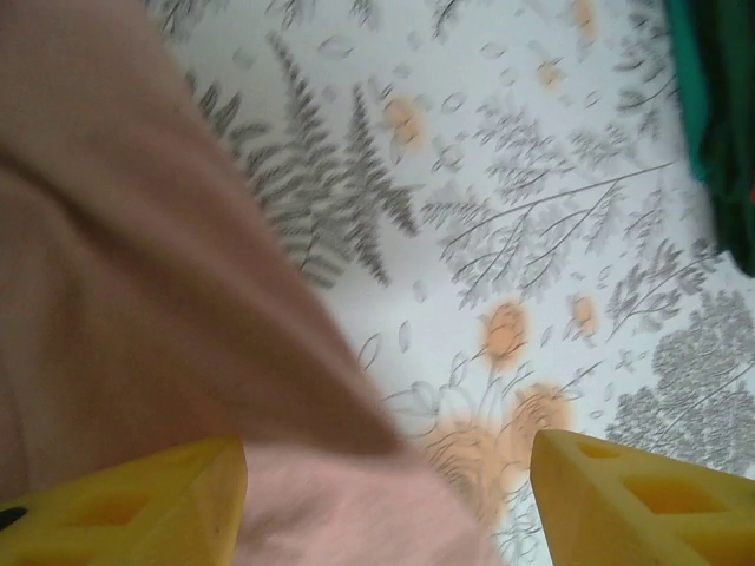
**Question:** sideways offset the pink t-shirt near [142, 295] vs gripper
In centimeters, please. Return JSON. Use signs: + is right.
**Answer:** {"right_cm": -5.7}

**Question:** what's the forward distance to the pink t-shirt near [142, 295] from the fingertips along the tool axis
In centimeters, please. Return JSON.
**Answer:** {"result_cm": 2.4}

